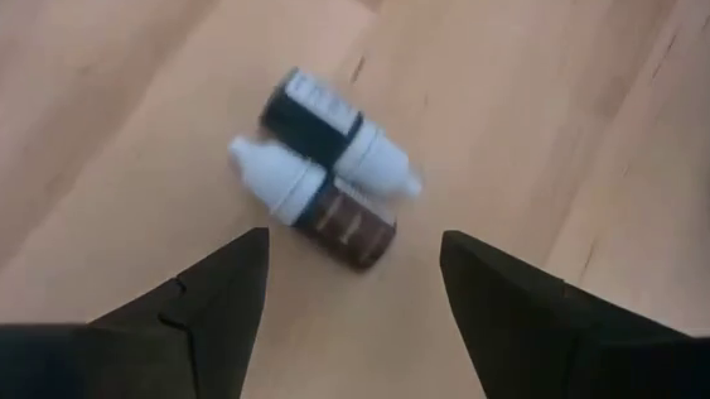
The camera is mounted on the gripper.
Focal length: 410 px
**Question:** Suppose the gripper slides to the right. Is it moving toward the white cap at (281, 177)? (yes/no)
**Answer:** No

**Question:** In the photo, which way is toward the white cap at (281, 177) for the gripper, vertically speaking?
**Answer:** Up

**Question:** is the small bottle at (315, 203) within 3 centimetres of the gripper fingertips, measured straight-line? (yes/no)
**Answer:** Yes

